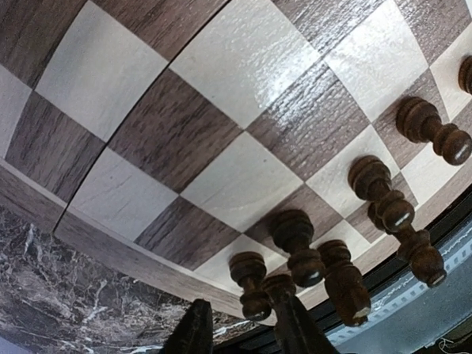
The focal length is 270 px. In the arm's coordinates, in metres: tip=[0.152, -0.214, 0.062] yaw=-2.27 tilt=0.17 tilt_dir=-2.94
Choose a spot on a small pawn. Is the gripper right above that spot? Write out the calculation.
Small pawn: pixel (248, 270)
Spot straight below the gripper: (247, 308)
Offset right in the picture ≈ 0.003 m
Offset up in the picture ≈ 0.005 m
Picture right, in the arm's axes = (cos(yaw), sin(yaw)) = (cos(-2.27), sin(-2.27)) = (-0.644, -0.765)
Picture up, in the arm's axes = (-sin(yaw), cos(yaw)) = (0.765, -0.644)
Move = offset right × picture right + offset up × picture up = 0.003 × (-0.644, -0.765) + 0.005 × (0.765, -0.644) = (0.002, -0.006) m
Goal = tip + move = (0.152, -0.214) + (0.002, -0.006) = (0.154, -0.220) m
Length of the move = √(0.002² + (-0.006)²) = 0.006 m
Lined up (within 0.02 m)? 0.006 < 0.02, so yes
